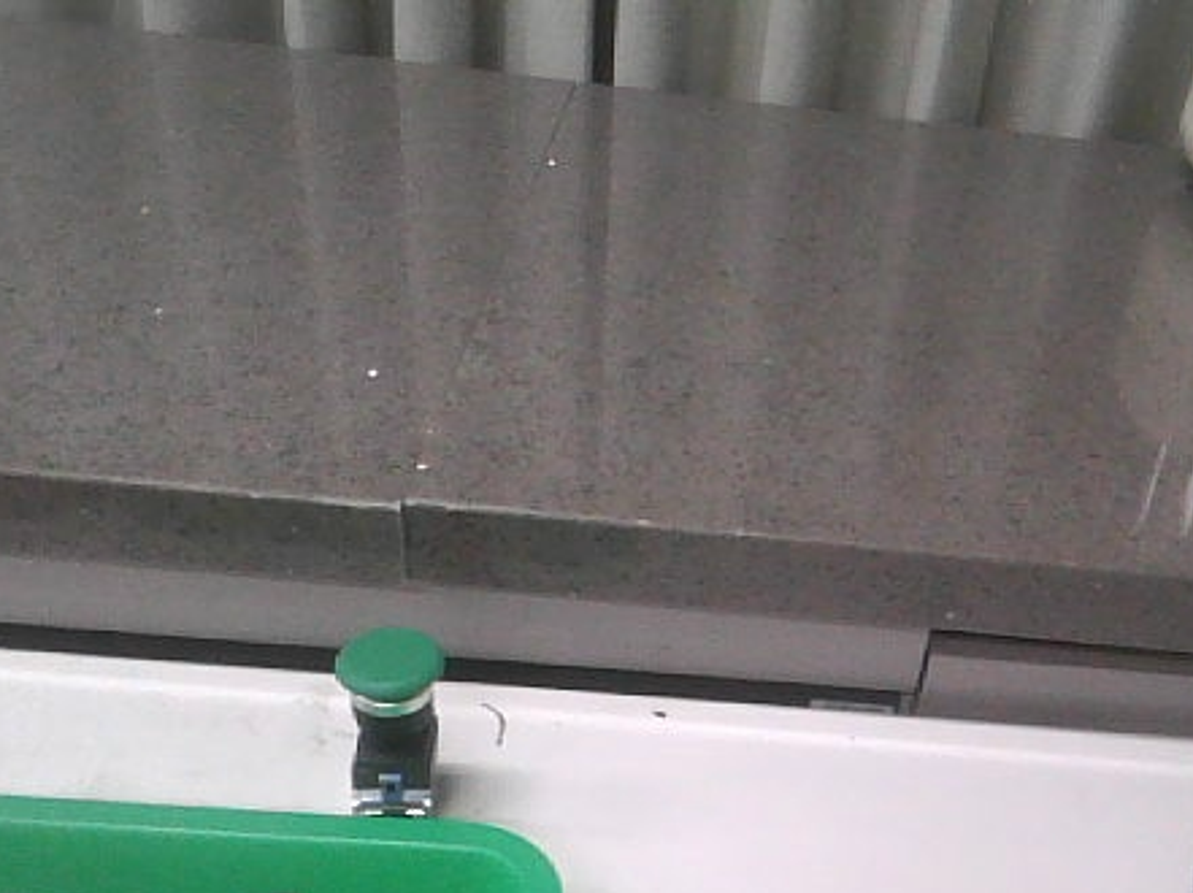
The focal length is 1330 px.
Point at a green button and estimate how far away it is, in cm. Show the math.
Position in the image: (388, 664)
Edges: (336, 665), (442, 665)
Size in pixels = 442 - 336 = 106 px
Real size ≈ 3.7 cm
Distance from the camera = focal length · real size / size in pixels = 1330 · 3.7 / 106 = 46.4 cm
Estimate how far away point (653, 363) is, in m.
0.660
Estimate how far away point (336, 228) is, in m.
0.744
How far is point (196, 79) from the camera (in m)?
0.903
